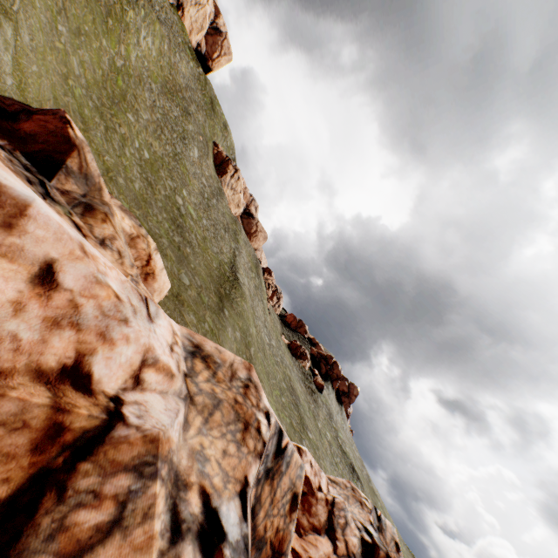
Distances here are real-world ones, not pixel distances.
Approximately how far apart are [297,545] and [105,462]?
13.5 meters

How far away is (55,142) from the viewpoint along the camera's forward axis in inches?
451

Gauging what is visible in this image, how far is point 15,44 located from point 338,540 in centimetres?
2866

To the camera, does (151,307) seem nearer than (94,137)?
Yes

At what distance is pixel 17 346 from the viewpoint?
3.21m

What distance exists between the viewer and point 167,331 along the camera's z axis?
619 cm

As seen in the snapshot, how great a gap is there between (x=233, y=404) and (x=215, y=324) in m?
18.4

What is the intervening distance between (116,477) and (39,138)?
13507 millimetres

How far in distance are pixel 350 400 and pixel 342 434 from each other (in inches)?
704

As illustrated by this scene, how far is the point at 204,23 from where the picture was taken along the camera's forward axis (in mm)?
64438

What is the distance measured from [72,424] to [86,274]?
188cm

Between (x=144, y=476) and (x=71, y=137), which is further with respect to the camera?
(x=71, y=137)

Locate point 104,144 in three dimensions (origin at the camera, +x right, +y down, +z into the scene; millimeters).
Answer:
(-13324, -10267, 21266)

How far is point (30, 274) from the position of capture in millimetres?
3217

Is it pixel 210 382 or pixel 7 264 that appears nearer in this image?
pixel 7 264

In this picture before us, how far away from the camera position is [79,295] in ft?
12.2

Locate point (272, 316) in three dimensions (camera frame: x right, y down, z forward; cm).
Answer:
(-141, 819, 6022)

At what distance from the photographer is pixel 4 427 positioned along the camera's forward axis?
299cm

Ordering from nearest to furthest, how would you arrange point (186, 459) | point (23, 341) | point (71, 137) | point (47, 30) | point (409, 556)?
point (23, 341)
point (186, 459)
point (71, 137)
point (47, 30)
point (409, 556)

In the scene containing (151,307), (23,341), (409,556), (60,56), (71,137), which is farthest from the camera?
(409,556)

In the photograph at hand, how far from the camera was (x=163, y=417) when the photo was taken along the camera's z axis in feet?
15.0

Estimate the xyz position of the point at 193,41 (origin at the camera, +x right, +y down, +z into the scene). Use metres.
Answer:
(-19.56, -54.66, 64.19)

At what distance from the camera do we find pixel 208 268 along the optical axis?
31469 mm
